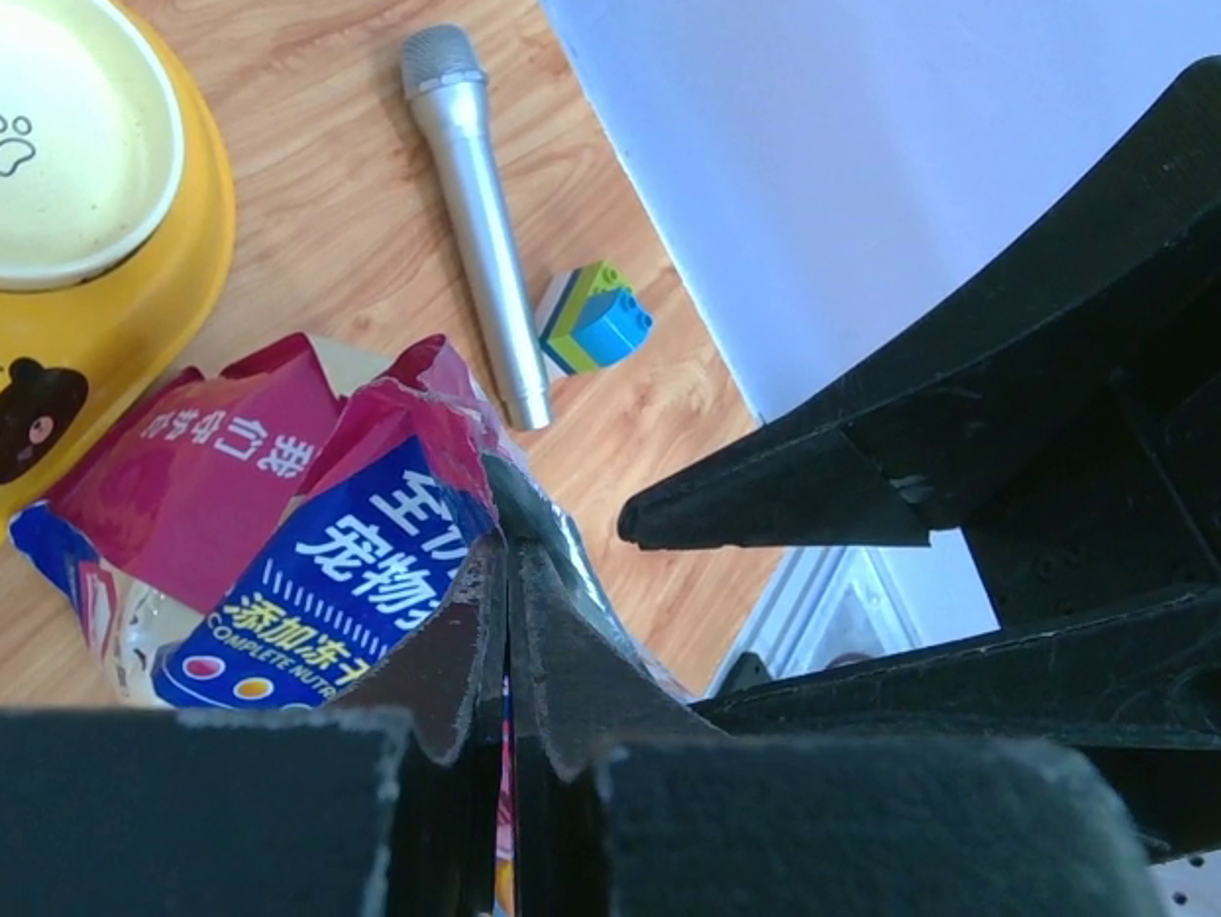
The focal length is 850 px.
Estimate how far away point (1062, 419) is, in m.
0.15
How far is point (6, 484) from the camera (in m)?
0.32
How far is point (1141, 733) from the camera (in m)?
0.10
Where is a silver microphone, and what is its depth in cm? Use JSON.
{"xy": [446, 81], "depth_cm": 46.2}
